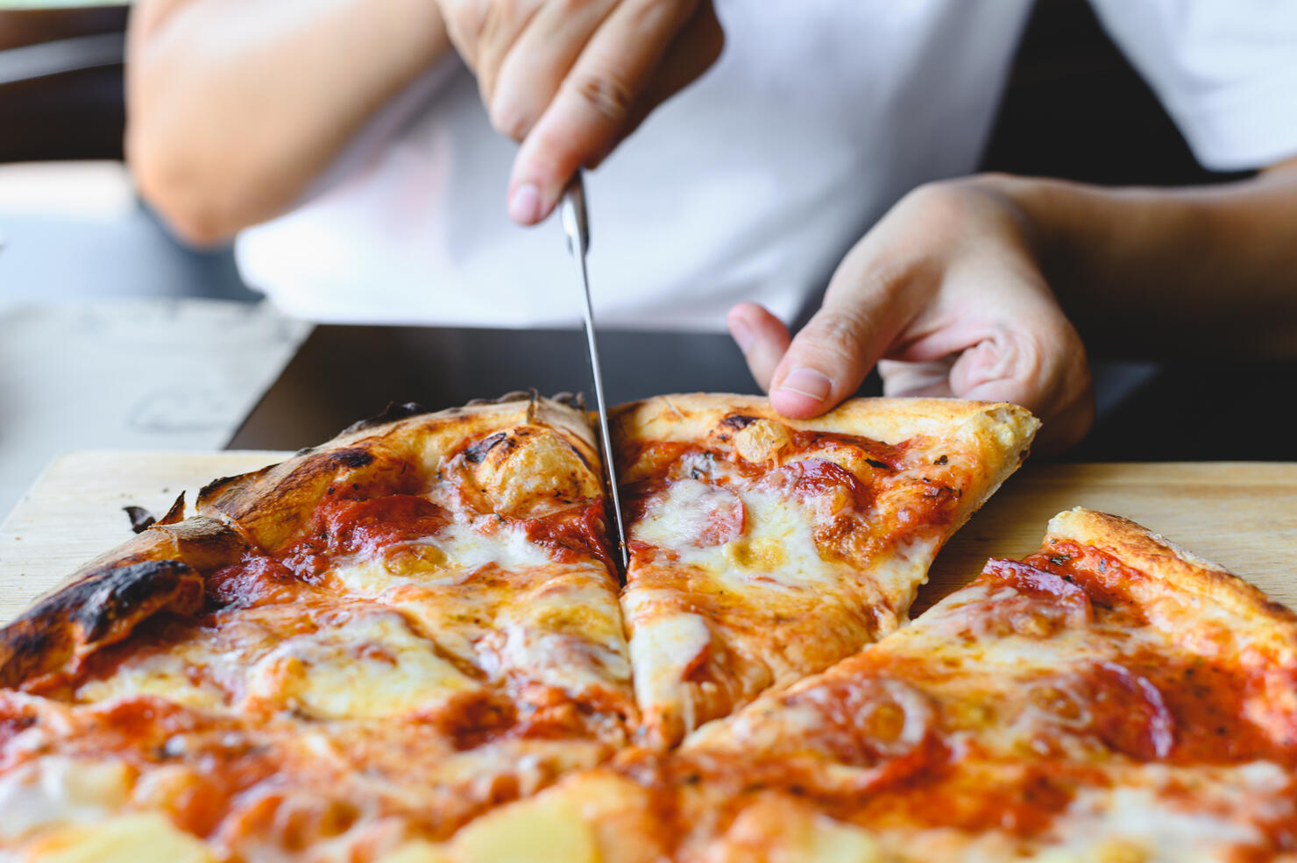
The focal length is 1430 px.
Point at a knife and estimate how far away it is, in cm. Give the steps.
Location: (578, 251)
Opposite edges: (575, 173), (626, 570)
Span in the image = sqrt((626 - 575)^2 + (570 - 173)^2) = 400 px
Real span: about 12.1 cm
Depth = focal length * real span / span in the image = 1430 * 12.1 / 400 = 43.3 cm
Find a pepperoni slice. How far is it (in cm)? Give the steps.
Location: (1129, 713)
Opposite edges: (1094, 668), (1165, 757)
Span in the image = sqrt((1165 - 1094)^2 + (757 - 668)^2) = 114 px
Real span: about 2.5 cm
Depth = focal length * real span / span in the image = 1430 * 2.5 / 114 = 31.4 cm
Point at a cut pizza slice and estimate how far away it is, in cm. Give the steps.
Location: (785, 534)
Opposite edges: (629, 627), (1015, 406)
Span in the image = sqrt((1015 - 629)^2 + (627 - 406)^2) = 445 px
Real span: about 12.0 cm
Depth = focal length * real span / span in the image = 1430 * 12.0 / 445 = 38.6 cm
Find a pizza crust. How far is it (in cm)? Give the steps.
Location: (837, 420)
Opposite edges: (611, 416), (1039, 424)
Span in the image = sqrt((1039 - 611)^2 + (424 - 416)^2) = 428 px
Real span: about 12.7 cm
Depth = focal length * real span / span in the image = 1430 * 12.7 / 428 = 42.4 cm
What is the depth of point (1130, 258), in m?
0.55
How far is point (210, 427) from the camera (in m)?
0.57
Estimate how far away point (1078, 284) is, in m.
0.55
